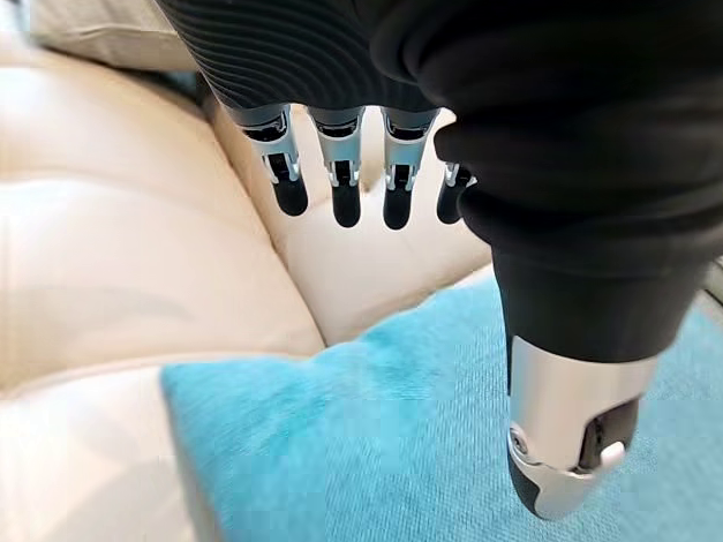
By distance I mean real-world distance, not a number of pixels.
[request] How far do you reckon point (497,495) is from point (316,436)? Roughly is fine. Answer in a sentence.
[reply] Point (497,495) and point (316,436) sit about 9 centimetres from each other.
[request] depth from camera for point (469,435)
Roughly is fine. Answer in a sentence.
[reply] The depth of point (469,435) is 18 centimetres.
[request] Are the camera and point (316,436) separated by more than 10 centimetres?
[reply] Yes.
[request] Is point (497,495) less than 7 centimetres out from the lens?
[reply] No.
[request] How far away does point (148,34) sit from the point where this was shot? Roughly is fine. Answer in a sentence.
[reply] The range from the camera to point (148,34) is 58 centimetres.
